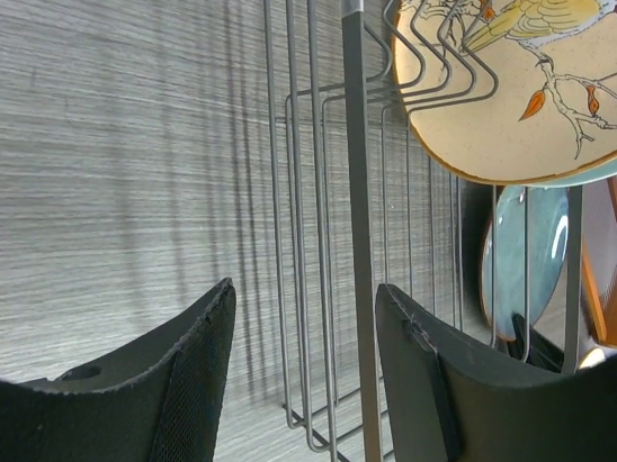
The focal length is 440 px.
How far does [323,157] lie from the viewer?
0.313 meters

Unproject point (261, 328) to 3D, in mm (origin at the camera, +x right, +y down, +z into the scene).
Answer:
(-30, 64, 287)

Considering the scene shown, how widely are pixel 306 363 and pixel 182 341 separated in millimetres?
232

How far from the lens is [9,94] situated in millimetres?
193

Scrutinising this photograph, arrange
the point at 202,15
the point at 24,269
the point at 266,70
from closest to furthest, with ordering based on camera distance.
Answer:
the point at 24,269 → the point at 202,15 → the point at 266,70

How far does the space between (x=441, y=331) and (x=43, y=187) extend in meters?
0.188

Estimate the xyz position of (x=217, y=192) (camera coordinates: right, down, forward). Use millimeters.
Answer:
(-53, -22, 261)

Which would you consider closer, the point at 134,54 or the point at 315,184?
the point at 134,54

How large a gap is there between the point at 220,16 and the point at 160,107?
0.220 feet

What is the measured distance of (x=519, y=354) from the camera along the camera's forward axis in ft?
1.588

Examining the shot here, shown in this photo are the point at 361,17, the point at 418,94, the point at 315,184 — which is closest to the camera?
the point at 361,17

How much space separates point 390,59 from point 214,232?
0.196 metres

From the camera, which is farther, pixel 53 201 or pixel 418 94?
pixel 418 94

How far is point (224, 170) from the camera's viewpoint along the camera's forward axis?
26.3cm

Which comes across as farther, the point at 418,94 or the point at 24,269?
the point at 418,94

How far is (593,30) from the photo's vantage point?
0.254 meters

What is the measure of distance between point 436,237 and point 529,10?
201 mm

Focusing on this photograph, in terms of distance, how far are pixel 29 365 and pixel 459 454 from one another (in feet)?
0.673

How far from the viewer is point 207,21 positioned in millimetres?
250

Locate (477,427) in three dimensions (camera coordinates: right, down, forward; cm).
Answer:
(2.3, 2.7, 5.9)

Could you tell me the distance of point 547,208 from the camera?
0.523 metres

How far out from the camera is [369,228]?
174mm

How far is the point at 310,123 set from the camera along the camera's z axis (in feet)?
0.997
